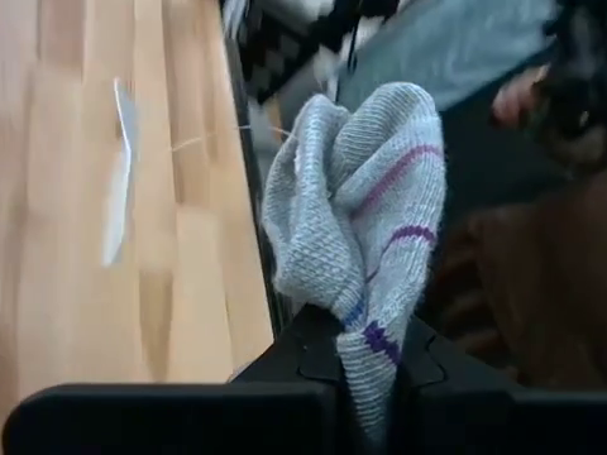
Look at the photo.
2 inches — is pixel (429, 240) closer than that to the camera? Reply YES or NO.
NO
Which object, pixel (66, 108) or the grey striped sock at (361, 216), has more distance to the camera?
pixel (66, 108)
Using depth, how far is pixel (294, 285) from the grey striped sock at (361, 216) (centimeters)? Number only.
2.2
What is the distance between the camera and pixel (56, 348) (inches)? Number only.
11.1
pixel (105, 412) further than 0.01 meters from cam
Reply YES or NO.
YES
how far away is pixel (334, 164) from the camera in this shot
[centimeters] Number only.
10.2
